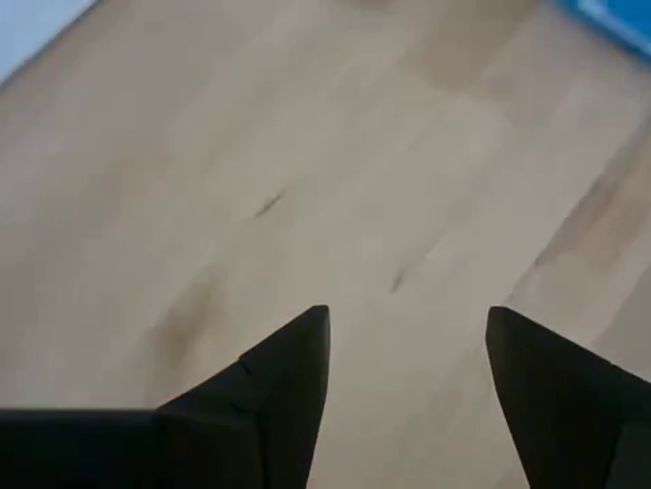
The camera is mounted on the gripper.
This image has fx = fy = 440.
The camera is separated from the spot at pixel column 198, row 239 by 0.268 m.
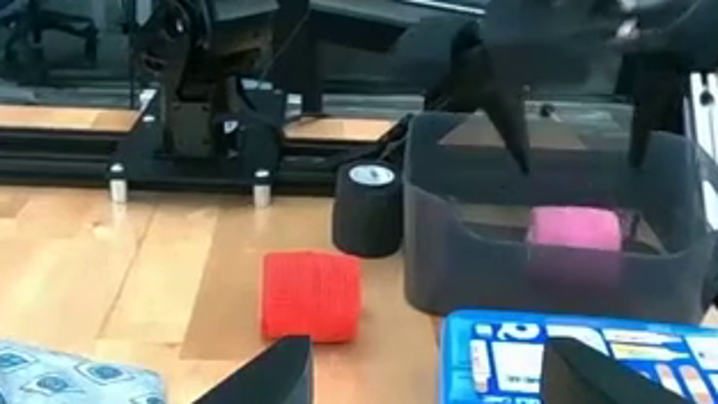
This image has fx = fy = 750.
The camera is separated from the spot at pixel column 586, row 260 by 0.409 m.
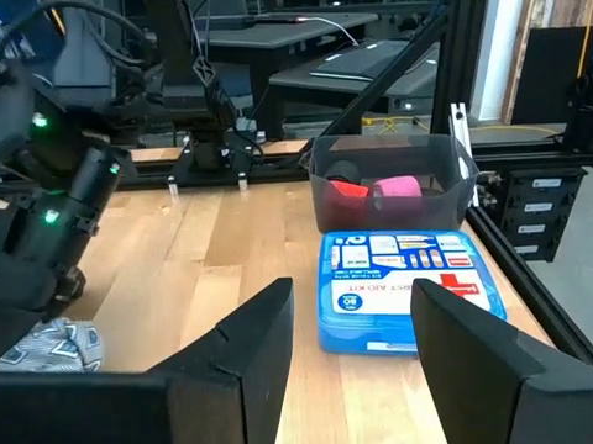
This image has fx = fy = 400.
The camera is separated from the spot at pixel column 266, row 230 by 0.516 m.
